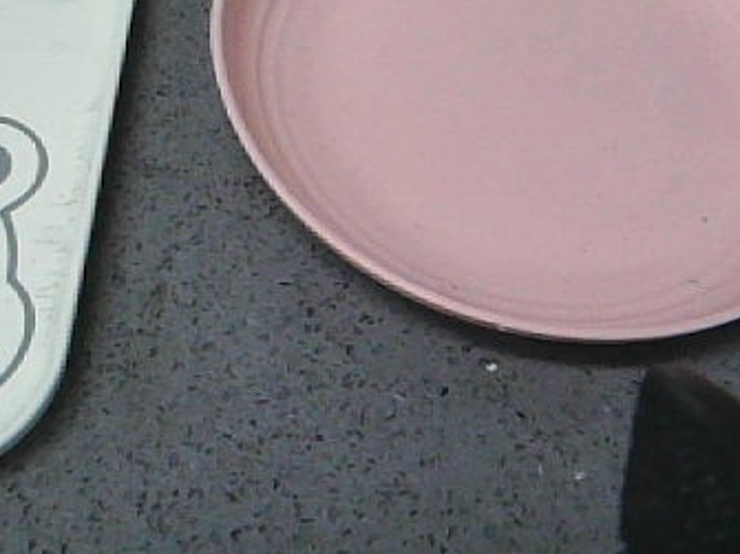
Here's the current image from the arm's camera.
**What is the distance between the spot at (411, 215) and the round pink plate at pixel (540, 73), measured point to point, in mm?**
It's about 71 mm.

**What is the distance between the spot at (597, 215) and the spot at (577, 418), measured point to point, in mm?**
It's about 62 mm.

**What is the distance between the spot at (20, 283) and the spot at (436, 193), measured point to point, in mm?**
It's about 119 mm.

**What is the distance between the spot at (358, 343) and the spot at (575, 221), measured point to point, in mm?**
It's about 74 mm.

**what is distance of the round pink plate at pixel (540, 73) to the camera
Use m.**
Roughly 0.346 m from the viewpoint.

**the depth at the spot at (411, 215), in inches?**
About 12.3 in from the camera.

